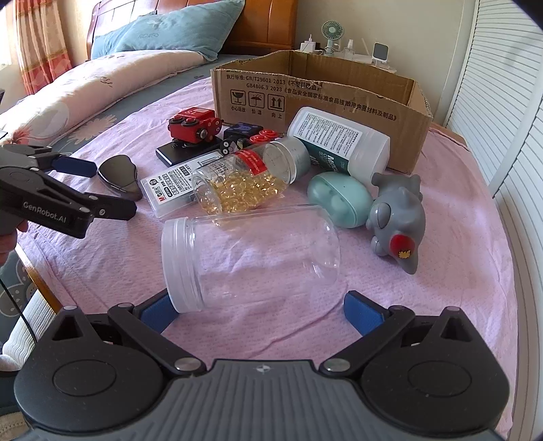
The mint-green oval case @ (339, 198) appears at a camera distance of 18.6 centimetres.
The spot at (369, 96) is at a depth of 20.0 centimetres.
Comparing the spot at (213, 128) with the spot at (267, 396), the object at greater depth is the spot at (213, 128).
